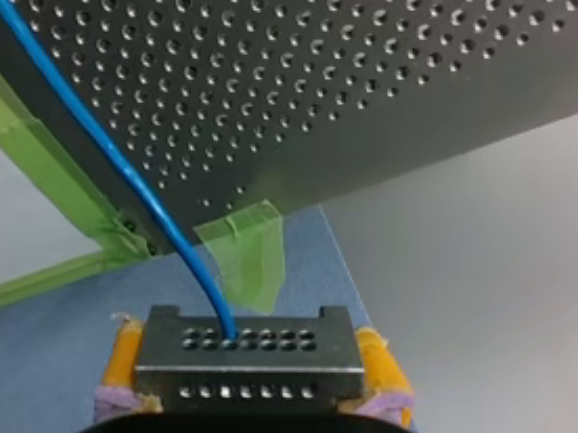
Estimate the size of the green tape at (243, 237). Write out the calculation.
Actual span ≈ 7.9 cm
Edge pixels: (234, 213), (274, 303)
Apparent span = √((274 - 234)² + (303 - 213)²) = 98 px
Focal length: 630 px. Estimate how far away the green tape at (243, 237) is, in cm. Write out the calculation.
Distance from the camera = focal length · actual span / apparent span = 630 · 7.9 / 98 = 50.8 cm
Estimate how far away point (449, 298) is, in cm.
66.7
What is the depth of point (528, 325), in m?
0.680
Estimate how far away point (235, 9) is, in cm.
37.7
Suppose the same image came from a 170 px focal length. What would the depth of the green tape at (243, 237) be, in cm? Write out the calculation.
Distance from the camera = focal length · actual span / apparent span = 170 · 7.9 / 98 = 13.7 cm
